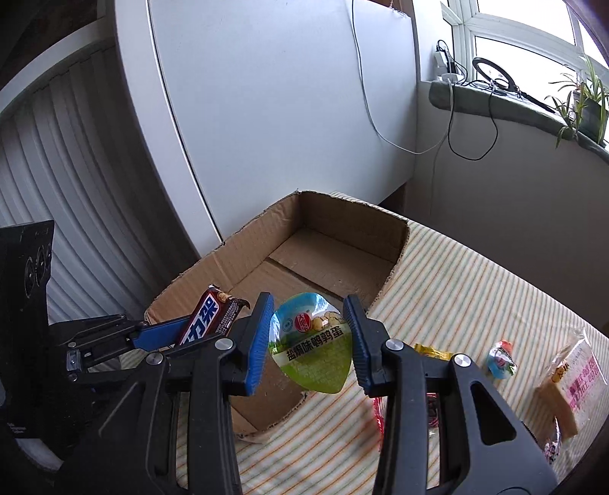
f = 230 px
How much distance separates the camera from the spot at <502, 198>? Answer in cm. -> 45.5 cm
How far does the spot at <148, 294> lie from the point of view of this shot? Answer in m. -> 0.385 m
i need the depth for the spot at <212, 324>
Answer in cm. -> 13.4 cm
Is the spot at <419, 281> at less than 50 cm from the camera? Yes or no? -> Yes
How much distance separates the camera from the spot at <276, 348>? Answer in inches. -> 3.9 in
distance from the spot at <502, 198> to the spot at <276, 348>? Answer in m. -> 0.668 m
